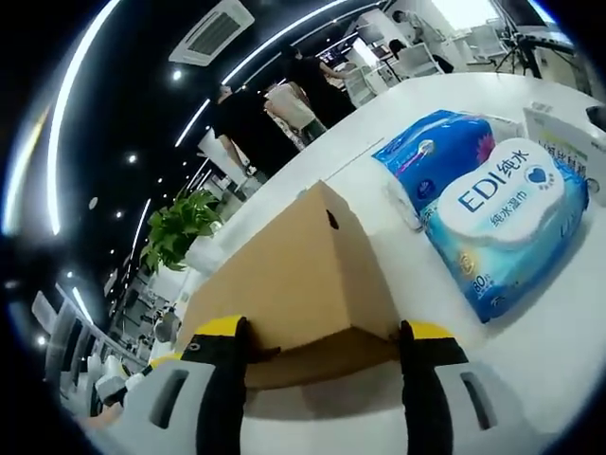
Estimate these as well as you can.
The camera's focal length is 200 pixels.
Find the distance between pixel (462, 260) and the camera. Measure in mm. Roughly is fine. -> approximately 96 millimeters
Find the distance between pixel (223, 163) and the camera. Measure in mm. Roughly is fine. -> approximately 5048 millimeters
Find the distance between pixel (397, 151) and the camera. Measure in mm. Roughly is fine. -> approximately 194 millimeters
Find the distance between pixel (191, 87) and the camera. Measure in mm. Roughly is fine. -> approximately 2233 millimeters
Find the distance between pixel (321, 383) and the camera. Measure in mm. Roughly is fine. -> approximately 144 millimeters
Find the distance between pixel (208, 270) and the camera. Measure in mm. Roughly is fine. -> approximately 665 millimeters
